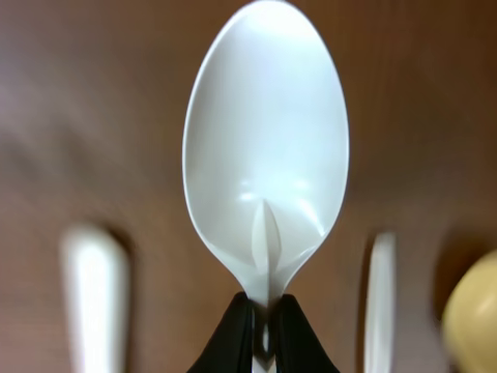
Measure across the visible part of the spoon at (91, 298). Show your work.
Physical size ≈ 2.7 cm
Endpoints: (65, 298), (127, 298)
Size in pixels = 127 − 65 = 62 px
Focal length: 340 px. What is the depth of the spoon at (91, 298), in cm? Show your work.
Depth = focal length × physical size ÷ size in pixels = 340 × 2.7 ÷ 62 = 14.8 cm
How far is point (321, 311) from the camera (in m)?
0.144
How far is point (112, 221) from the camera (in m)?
0.139
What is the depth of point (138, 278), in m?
0.142
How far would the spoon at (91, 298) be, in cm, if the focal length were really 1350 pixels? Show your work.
Depth = focal length × physical size ÷ size in pixels = 1350 × 2.7 ÷ 62 = 58.8 cm
